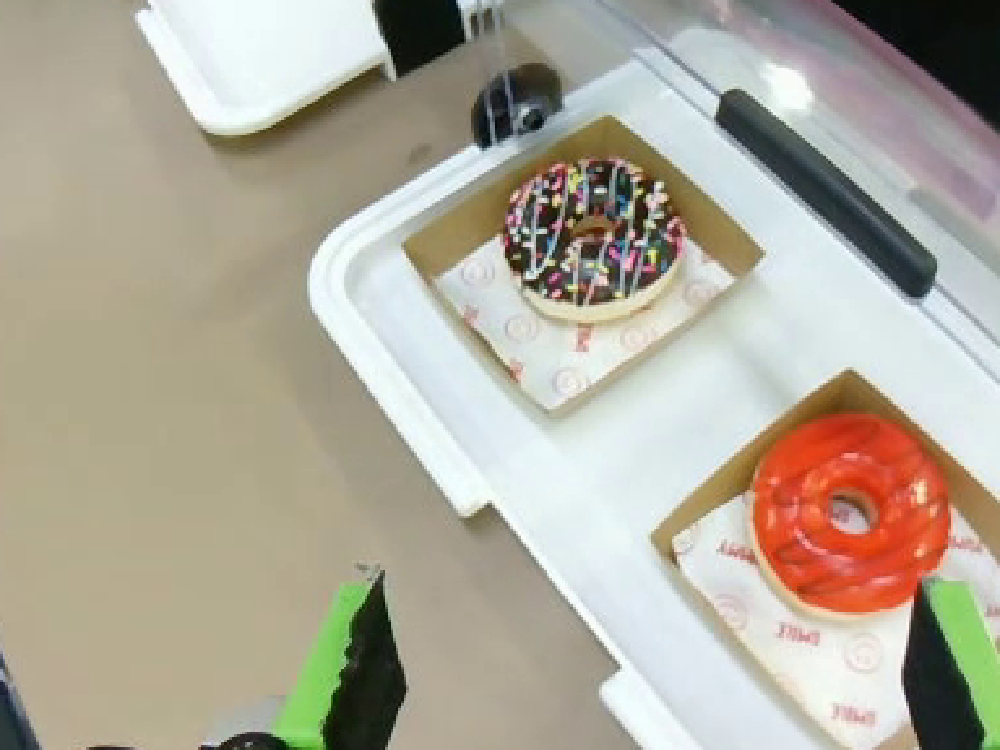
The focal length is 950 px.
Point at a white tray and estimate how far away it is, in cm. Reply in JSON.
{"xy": [256, 22], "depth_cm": 61.8}
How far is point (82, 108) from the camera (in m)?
0.59
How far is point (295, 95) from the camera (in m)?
0.55
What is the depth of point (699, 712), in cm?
38.9
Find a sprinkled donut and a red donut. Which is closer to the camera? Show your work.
Sprinkled donut: pixel (592, 230), depth: about 47.7 cm
Red donut: pixel (865, 462), depth: about 40.8 cm
Depths: 40.8 < 47.7
Closer: red donut
